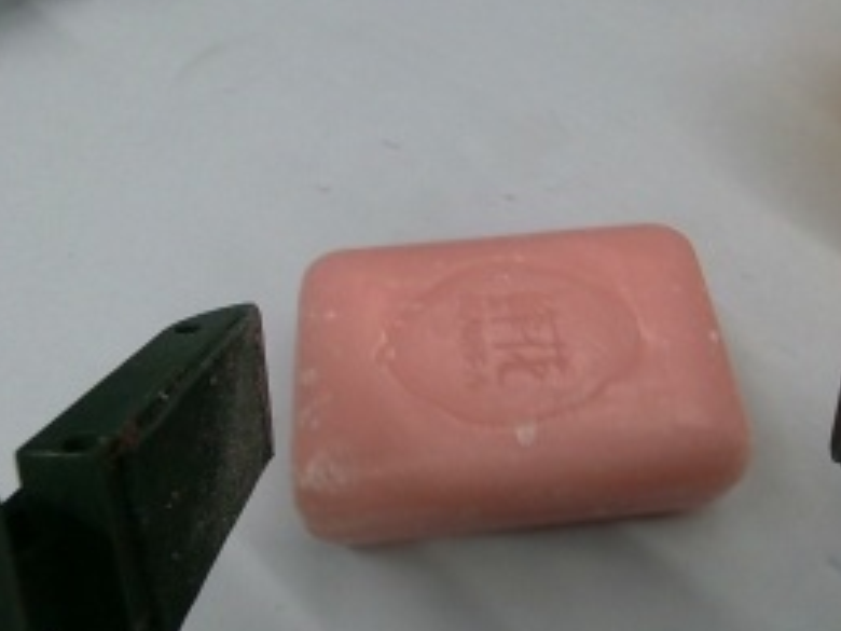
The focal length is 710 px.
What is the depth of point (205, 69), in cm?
20.7
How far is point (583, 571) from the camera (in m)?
0.129
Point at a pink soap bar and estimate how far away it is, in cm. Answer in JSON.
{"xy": [515, 389], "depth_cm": 11.8}
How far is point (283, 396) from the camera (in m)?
0.149
